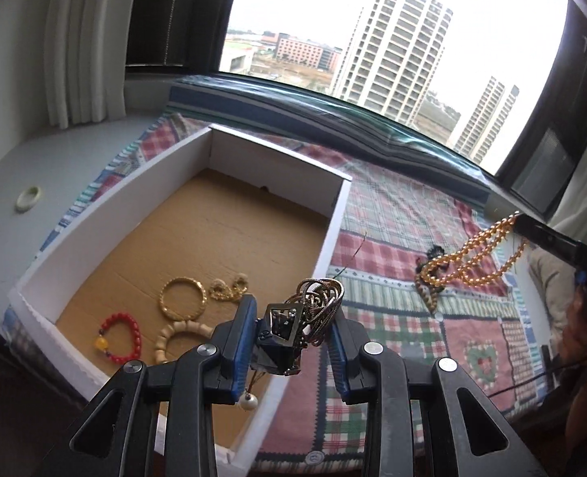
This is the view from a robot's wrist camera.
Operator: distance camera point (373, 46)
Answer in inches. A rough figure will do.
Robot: Around 24 in.
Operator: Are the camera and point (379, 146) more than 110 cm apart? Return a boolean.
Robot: False
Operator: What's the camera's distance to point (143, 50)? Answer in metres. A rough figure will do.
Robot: Around 0.61 m.
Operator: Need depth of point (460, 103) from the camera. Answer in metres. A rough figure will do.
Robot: Around 0.70 m.
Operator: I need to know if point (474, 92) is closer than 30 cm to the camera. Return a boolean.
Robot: False
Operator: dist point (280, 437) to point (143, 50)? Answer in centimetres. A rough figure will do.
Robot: Around 114 cm.
